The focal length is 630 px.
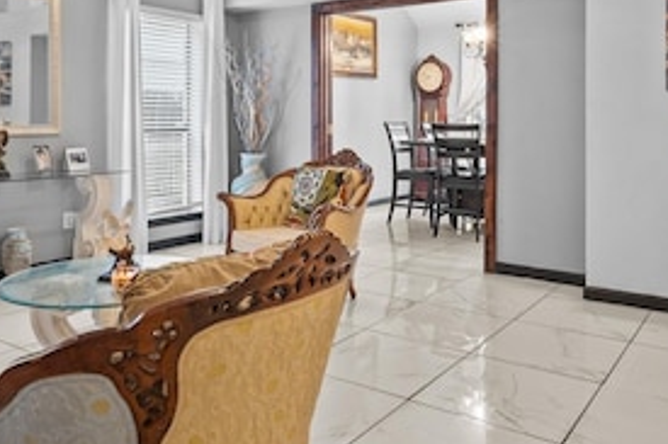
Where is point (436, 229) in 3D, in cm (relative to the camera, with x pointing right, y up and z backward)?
(105, -3, -640)

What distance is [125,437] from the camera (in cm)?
119

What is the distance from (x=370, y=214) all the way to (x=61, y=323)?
16.7ft

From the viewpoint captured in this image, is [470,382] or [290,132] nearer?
[470,382]

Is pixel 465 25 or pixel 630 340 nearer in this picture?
pixel 630 340

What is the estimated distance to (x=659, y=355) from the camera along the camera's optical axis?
10.6 feet

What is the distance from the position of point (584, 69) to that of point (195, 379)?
393 cm

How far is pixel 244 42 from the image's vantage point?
623 cm

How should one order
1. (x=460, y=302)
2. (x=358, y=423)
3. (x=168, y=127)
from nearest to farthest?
(x=358, y=423) < (x=460, y=302) < (x=168, y=127)

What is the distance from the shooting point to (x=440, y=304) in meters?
4.13

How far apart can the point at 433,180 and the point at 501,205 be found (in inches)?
62.6

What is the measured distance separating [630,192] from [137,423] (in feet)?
11.7

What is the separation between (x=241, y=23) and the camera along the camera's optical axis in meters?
6.24

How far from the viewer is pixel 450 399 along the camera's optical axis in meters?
2.80

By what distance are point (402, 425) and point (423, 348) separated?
84cm

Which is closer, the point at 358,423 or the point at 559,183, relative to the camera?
the point at 358,423

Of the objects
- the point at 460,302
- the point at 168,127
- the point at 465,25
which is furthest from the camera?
the point at 465,25

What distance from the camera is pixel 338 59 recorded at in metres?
7.65

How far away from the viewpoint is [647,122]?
3780mm

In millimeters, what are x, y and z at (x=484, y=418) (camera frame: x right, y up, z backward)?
(607, -759, -2626)

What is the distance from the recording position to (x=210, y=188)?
6018 mm

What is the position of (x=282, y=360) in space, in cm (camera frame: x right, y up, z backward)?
(-10, -27, -133)

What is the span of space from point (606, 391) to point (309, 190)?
2.27 m
